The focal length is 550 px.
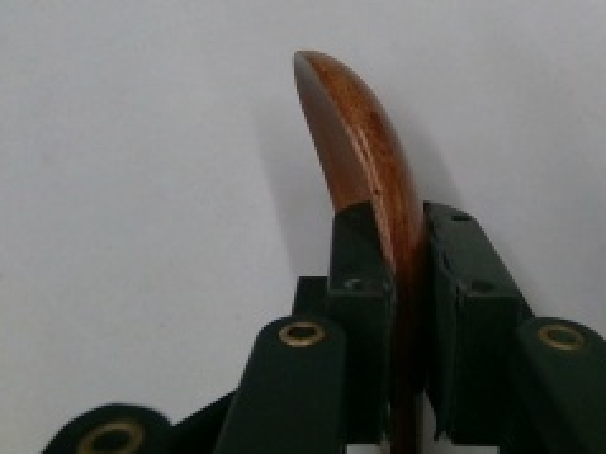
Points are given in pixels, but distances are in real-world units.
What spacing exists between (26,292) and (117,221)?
0.084 feet

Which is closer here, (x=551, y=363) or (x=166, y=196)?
(x=551, y=363)

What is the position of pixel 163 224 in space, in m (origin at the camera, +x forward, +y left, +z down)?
(0.131, 0.032, -0.001)

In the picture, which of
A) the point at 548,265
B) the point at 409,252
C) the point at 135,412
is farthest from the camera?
the point at 548,265

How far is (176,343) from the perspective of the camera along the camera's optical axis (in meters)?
0.120

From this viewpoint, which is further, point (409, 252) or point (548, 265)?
point (548, 265)

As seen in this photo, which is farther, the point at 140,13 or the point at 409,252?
the point at 140,13

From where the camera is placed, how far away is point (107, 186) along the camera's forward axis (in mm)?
137

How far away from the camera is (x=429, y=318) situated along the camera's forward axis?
3.18 inches

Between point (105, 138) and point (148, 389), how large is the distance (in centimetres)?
6.4

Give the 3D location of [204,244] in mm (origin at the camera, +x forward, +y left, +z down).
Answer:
(127, 22, 4)

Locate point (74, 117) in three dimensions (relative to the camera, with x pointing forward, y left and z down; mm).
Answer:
(146, 59, -28)

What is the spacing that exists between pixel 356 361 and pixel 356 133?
1.37 inches

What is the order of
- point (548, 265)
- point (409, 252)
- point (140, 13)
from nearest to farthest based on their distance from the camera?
1. point (409, 252)
2. point (548, 265)
3. point (140, 13)

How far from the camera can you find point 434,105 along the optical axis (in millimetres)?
128

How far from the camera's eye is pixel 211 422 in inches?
2.51

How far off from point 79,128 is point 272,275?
0.217 feet

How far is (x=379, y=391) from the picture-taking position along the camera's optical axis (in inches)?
2.83

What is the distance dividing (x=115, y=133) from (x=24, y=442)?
7.2 centimetres

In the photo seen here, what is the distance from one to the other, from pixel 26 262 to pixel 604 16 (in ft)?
0.495

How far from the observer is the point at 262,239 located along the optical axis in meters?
0.125

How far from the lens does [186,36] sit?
0.149m

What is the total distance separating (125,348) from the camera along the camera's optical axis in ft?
0.400
